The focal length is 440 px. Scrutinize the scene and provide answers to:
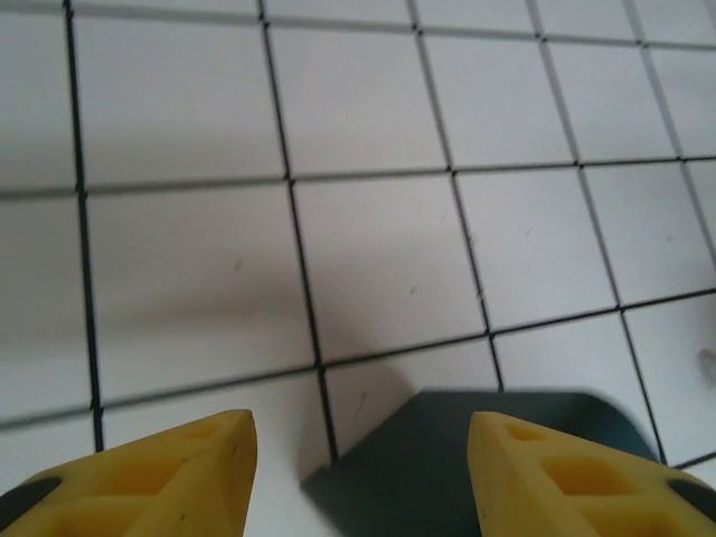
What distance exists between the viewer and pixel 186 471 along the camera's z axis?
66mm

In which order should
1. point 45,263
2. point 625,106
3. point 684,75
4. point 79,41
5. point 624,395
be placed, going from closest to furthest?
point 45,263, point 79,41, point 624,395, point 625,106, point 684,75

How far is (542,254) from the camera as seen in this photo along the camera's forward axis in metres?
0.275

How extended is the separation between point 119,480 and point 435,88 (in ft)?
0.899

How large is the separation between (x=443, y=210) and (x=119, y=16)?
0.675 ft

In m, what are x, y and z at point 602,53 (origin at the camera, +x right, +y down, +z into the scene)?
(0.188, -0.166, 0.334)

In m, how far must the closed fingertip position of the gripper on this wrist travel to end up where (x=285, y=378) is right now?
0.128

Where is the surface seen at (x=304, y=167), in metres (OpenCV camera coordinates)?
(-0.028, -0.057, 0.243)

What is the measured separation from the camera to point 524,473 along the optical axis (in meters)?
0.066

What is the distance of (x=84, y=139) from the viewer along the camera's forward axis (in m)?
0.213

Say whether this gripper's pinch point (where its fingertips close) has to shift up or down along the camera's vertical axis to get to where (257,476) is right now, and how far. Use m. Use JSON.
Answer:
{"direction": "down", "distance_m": 0.060}

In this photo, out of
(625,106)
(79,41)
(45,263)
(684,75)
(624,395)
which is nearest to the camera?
(45,263)

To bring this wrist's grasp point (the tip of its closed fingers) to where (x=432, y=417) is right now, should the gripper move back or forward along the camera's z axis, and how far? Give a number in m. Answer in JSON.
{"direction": "forward", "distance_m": 0.099}

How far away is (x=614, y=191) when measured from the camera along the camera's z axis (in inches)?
12.02

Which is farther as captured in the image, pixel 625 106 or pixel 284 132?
pixel 625 106

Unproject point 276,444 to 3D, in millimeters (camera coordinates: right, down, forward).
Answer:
(-37, 81, 207)

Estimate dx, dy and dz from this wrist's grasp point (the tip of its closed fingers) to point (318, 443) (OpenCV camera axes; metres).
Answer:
(-0.019, 0.049, 0.119)

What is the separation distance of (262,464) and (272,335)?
0.060 meters

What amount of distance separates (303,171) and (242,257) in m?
0.059

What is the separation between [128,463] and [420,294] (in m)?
0.190

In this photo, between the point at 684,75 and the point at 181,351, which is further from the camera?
the point at 684,75

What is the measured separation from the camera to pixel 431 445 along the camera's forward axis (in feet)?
0.550

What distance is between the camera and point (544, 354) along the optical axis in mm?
259

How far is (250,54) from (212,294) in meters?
0.139

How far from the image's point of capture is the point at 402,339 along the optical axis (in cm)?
23.6

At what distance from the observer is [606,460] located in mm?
70
